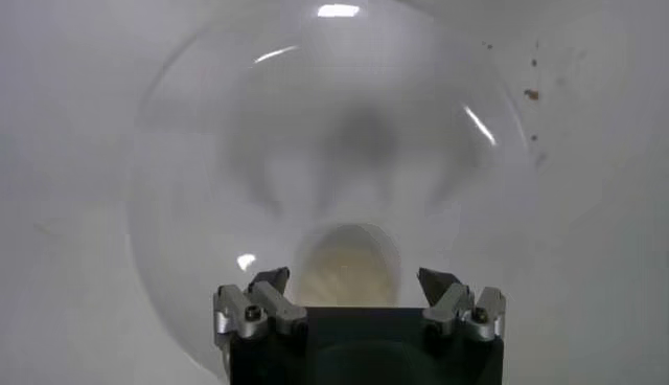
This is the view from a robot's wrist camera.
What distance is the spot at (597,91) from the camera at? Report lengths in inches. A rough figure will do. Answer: Approx. 12 in.
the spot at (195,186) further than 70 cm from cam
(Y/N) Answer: N.
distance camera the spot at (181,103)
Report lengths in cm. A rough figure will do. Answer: Approx. 27 cm.
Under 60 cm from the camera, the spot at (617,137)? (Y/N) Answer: Y.
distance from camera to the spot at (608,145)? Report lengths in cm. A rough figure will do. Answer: Approx. 31 cm.
